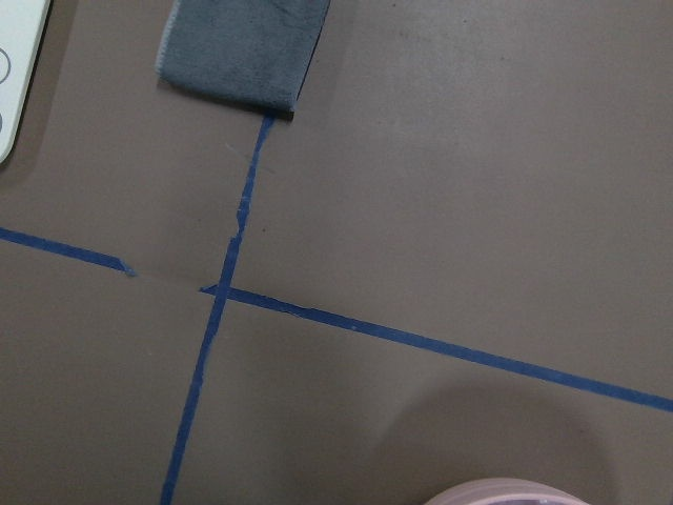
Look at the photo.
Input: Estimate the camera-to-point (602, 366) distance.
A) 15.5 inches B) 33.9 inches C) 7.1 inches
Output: A
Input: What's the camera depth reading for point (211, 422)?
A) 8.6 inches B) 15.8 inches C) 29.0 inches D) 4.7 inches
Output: B
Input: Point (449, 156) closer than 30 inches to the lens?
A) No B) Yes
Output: B
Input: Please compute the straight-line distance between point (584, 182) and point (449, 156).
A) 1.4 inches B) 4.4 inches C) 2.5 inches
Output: B
